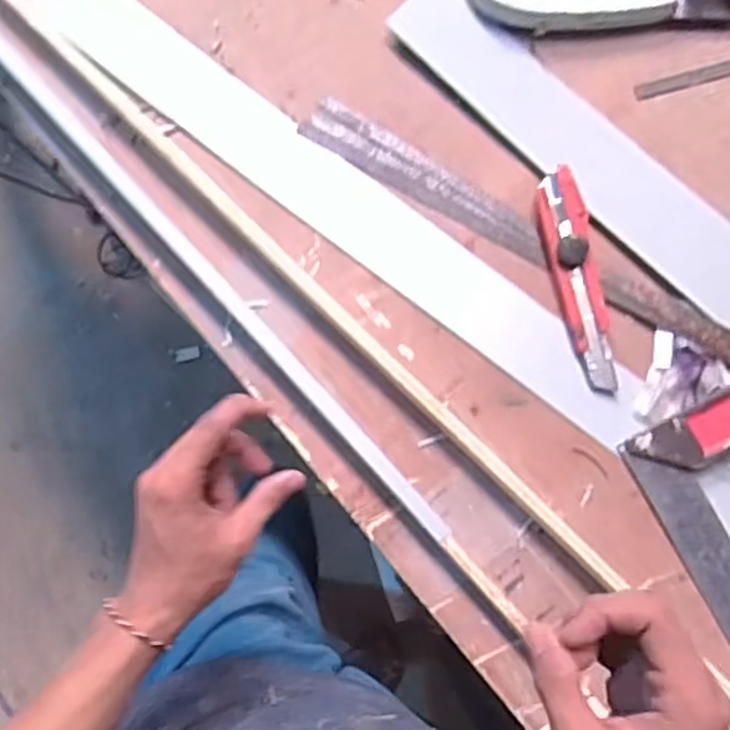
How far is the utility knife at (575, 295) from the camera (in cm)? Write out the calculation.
Edge pixels: (553, 170), (598, 394)
Actual size across the view ≈ 16.9 cm
Size in pixels = sqrt((598 - 553)^2 + (394 - 170)^2) = 228 px
Focal length ≈ 730 px
Depth = focal length * actual size / size in pixels = 730 * 16.9 / 228 = 54.1 cm
